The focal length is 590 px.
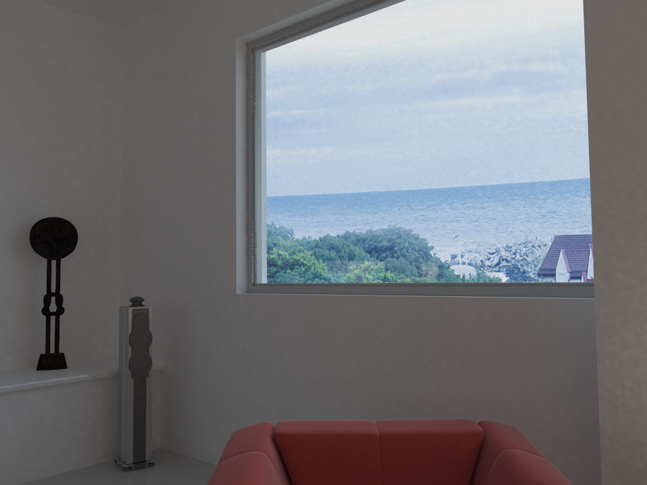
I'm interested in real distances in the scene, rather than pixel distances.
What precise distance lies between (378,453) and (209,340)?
2341 millimetres

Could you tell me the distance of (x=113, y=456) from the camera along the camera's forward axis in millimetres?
4309

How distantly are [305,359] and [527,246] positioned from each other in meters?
1.51

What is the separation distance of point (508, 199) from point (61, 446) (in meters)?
3.32

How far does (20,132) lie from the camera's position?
14.8ft

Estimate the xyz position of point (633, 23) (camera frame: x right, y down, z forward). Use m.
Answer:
(1.22, -0.86, 2.32)

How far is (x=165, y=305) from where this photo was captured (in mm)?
4619

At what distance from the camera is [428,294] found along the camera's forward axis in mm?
3219

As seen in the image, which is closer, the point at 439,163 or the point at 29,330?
the point at 439,163

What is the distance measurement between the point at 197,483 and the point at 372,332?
1.56 m

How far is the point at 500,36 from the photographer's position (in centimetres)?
303

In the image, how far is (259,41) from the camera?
165 inches

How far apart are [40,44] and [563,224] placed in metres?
4.10

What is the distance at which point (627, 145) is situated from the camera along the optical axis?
232cm

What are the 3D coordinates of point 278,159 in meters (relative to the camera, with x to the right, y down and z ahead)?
(-0.31, -0.57, 4.05)

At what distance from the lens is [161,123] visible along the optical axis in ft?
15.6

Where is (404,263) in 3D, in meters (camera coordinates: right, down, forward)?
(0.46, 0.12, 3.36)

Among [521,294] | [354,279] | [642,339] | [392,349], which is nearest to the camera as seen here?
[642,339]

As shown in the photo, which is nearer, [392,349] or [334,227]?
[392,349]

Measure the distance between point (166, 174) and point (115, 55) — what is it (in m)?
1.30

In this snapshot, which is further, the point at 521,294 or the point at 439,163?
the point at 439,163

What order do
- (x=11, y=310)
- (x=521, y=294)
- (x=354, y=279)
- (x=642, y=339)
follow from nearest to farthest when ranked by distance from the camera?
(x=642, y=339)
(x=521, y=294)
(x=354, y=279)
(x=11, y=310)

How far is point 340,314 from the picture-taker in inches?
137
